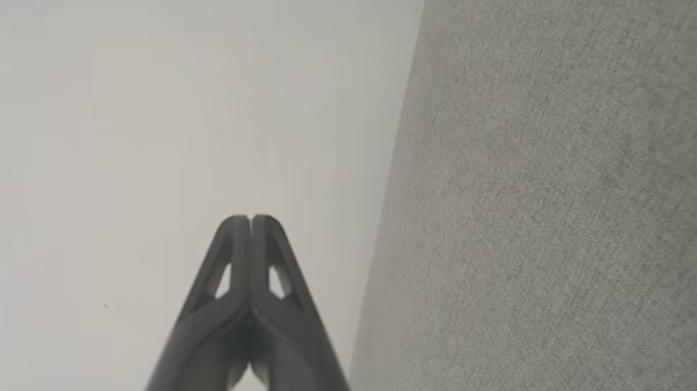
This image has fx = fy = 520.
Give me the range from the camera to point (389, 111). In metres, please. 0.602 metres.
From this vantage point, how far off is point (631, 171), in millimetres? 179 millimetres.
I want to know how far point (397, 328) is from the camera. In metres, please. 0.413 metres.
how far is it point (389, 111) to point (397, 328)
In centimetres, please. 27.2 centimetres.
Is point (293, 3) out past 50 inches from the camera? No.
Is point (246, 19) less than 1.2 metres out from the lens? Yes.
